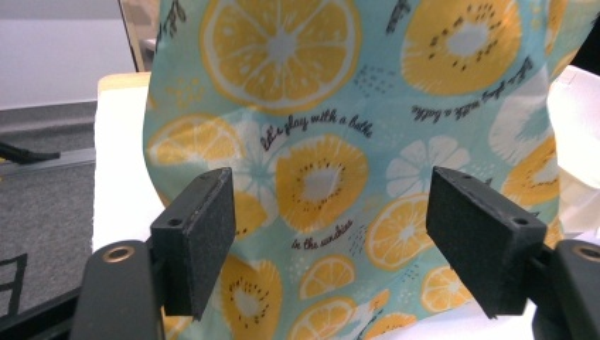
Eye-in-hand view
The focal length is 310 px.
Measure the point at (258, 116) to the point at (580, 245), straight line. Answer in m. Round it.
0.10

How much farther than the point at (580, 245) is the point at (420, 91) from the camera (m)? Round it.
0.06

Estimate how far the point at (413, 55) lies from the point at (402, 160) in the physical scene. Answer in m. Round it.
0.05

Between the point at (96, 177) and the point at (239, 58), what's the distance (m)? Round it.
0.26

The point at (402, 160) vs the point at (239, 58): how much deeper into the scene is the first (m)? Round it.
0.04

0.1 meters — is the point at (96, 177) closer than that to the camera? Yes or no?
No

Quick sanity check: the point at (413, 55) more than 0.04 meters out from the camera? Yes or no?
Yes

